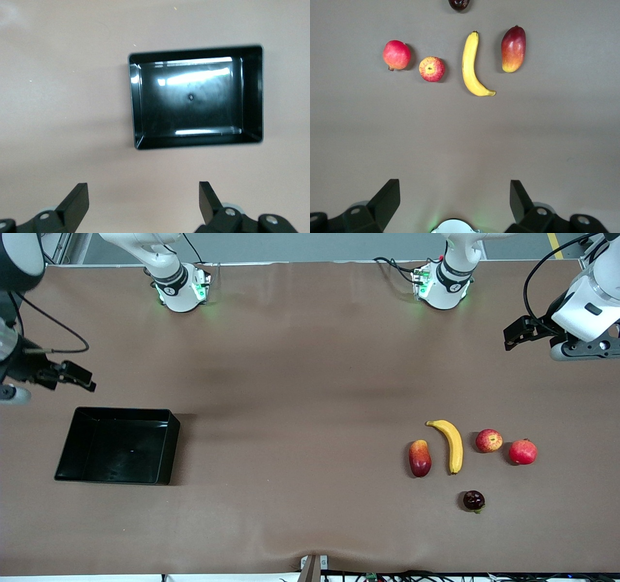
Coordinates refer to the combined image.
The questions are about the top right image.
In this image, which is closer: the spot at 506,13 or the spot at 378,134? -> spot at 506,13
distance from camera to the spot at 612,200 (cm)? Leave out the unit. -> 65.5
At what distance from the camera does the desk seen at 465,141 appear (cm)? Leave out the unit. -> 63.7
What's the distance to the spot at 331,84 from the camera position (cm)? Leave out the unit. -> 61.8
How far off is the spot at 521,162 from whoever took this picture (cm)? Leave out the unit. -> 64.2
